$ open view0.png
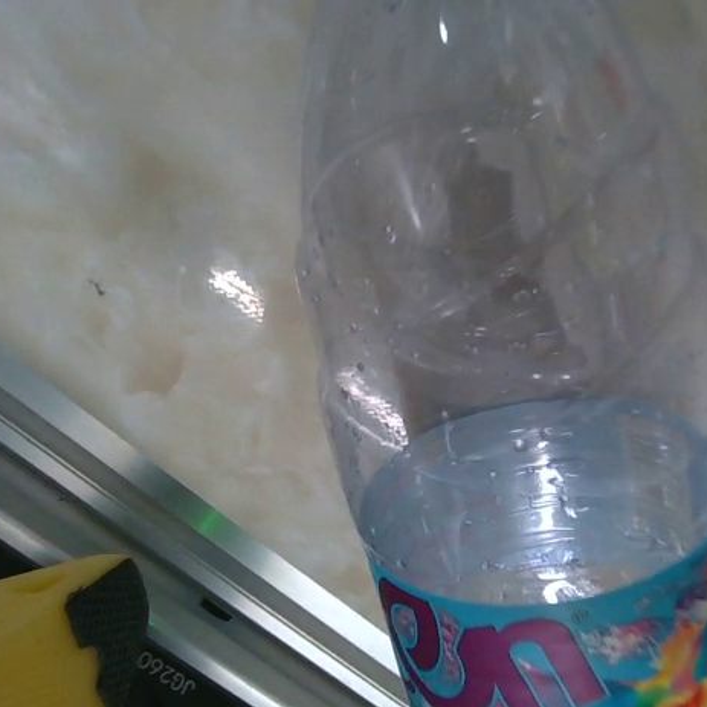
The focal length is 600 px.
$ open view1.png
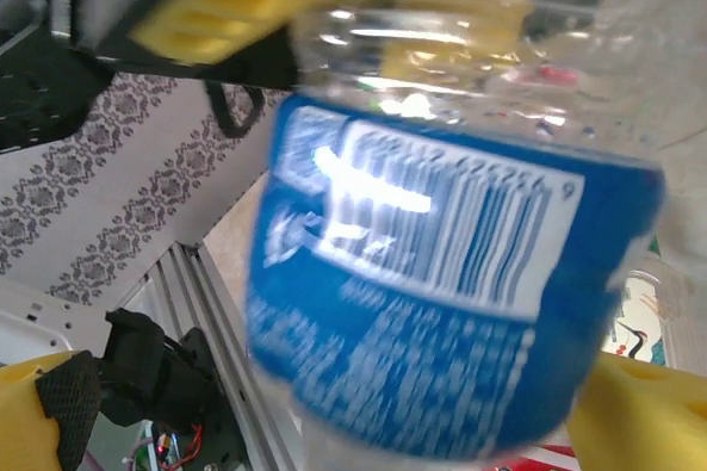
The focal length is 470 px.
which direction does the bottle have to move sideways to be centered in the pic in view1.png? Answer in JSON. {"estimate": "left"}
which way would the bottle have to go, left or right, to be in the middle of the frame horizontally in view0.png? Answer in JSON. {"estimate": "left"}
